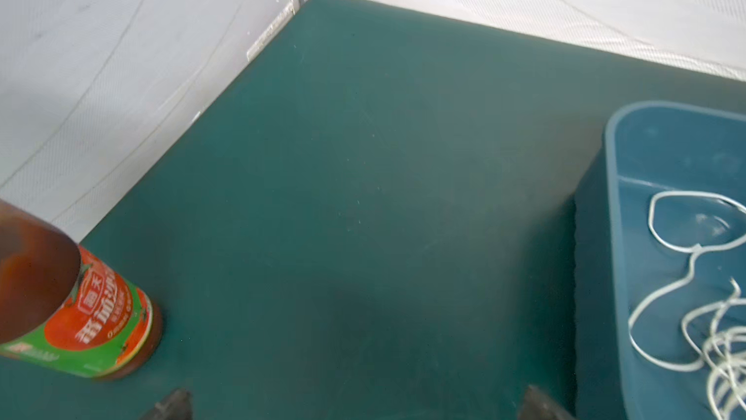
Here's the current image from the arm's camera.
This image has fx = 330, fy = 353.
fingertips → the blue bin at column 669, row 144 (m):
0.291
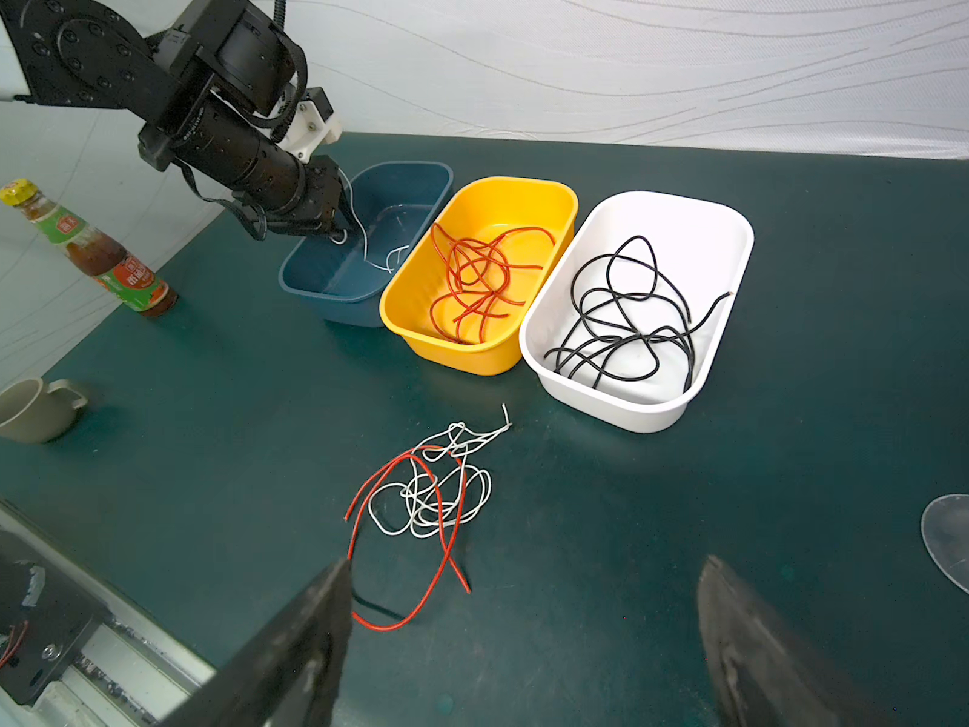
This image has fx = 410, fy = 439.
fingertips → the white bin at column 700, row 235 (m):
0.448
